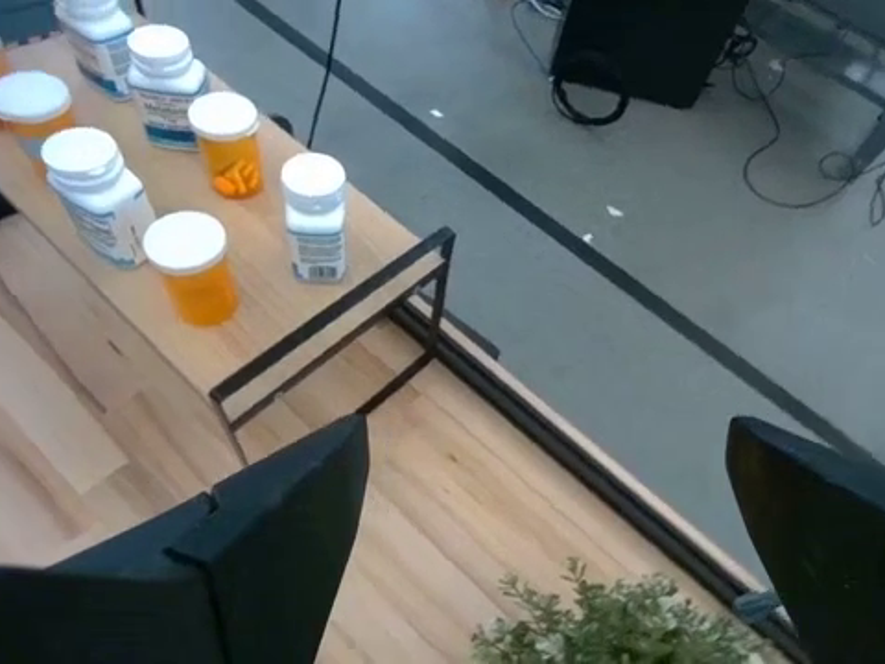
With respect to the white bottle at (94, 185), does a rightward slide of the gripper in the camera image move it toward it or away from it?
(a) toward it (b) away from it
(b) away from it
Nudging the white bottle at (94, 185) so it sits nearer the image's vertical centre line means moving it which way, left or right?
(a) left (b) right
(b) right
